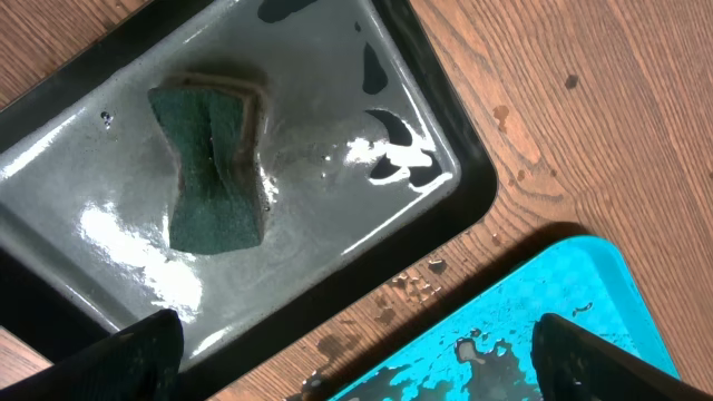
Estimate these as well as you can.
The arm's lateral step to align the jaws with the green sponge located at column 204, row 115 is 0.075 m to the left.
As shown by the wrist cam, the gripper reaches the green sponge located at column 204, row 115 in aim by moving up.
